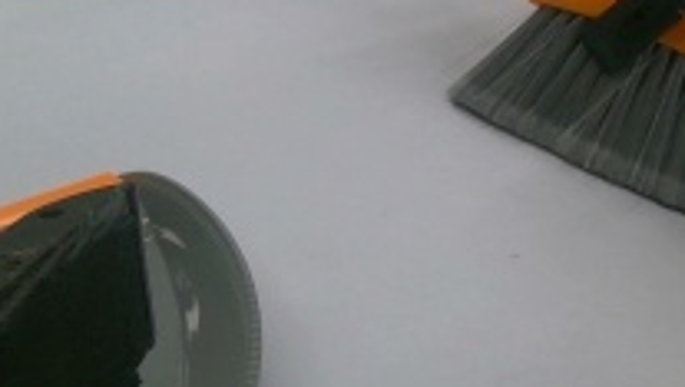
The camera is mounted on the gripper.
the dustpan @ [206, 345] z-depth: 8 in
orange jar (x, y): Not in frame
